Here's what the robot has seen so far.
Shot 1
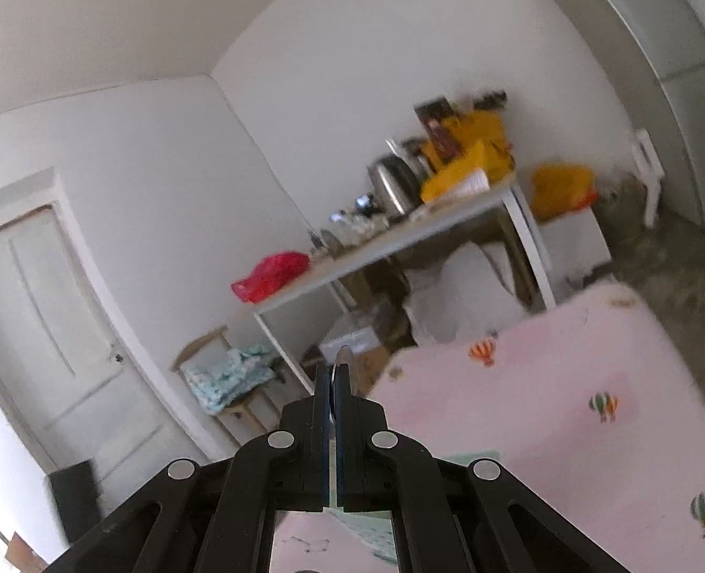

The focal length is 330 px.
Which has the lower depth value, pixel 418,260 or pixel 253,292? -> Pixel 253,292.
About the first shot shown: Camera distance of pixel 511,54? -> 130 cm.
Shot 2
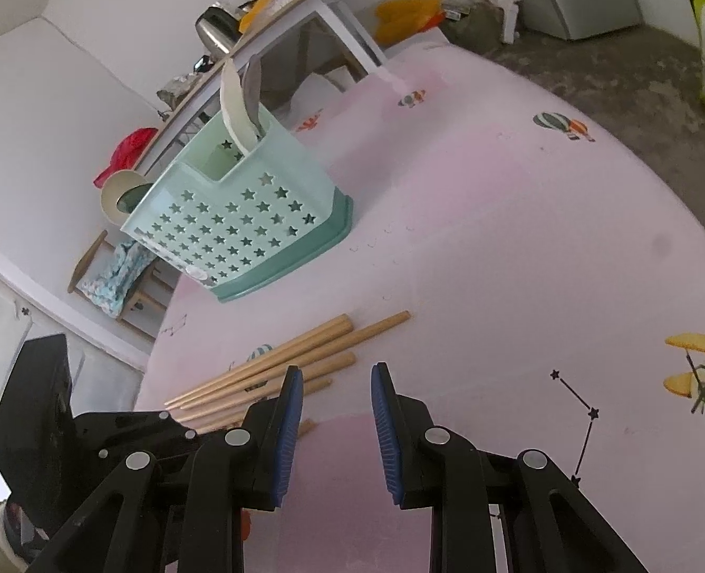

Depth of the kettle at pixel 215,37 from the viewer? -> 73 cm.
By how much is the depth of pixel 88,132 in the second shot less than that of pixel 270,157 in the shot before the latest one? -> 101 cm.
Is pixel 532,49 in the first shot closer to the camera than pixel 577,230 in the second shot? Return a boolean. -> False
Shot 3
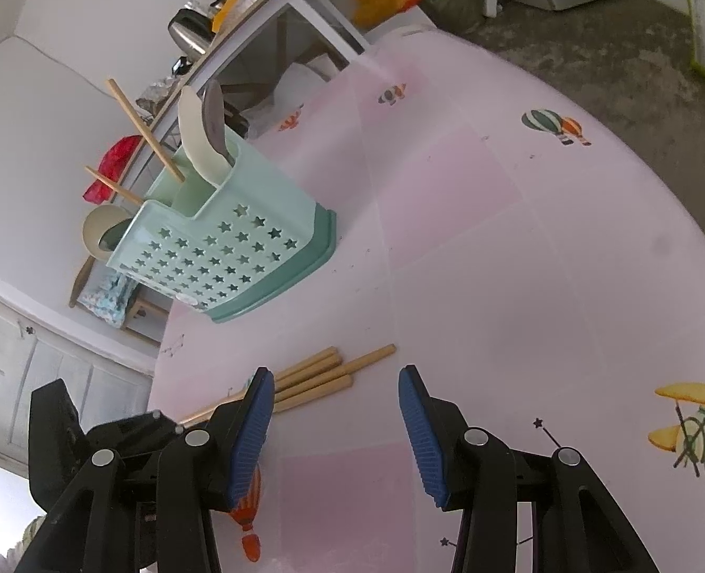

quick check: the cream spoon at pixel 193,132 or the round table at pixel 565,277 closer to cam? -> The round table.
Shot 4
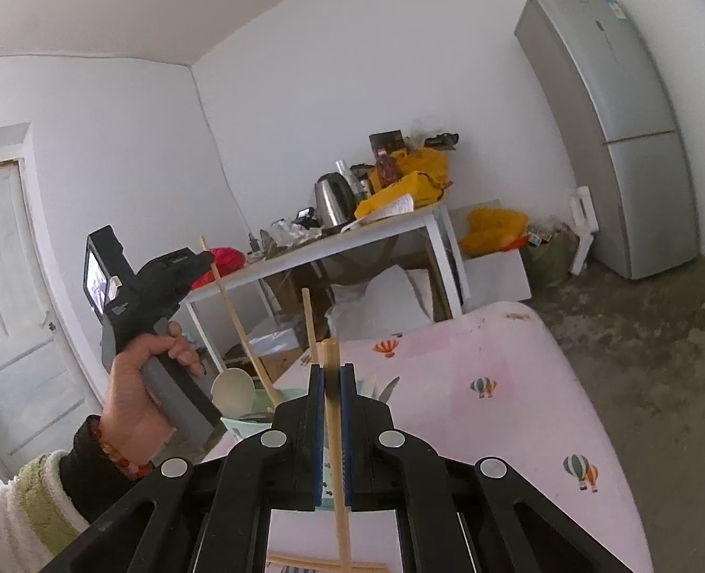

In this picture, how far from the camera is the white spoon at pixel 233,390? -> 33 cm.
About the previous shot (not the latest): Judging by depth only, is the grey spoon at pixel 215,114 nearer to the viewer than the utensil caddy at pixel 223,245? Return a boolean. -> True
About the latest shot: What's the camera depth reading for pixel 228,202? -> 241 cm.
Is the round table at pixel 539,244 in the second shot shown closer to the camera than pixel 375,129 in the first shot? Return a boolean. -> True
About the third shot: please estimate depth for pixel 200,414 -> 27 cm.
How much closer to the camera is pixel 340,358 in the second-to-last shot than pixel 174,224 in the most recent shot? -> 169 cm.
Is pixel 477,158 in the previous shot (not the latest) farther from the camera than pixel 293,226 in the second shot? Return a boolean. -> False
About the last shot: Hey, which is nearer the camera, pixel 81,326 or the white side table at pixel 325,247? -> The white side table at pixel 325,247.
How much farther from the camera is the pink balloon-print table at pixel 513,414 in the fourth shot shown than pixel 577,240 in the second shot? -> 21 cm.
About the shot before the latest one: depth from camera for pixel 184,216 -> 21 cm.
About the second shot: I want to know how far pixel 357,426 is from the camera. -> 16 cm.
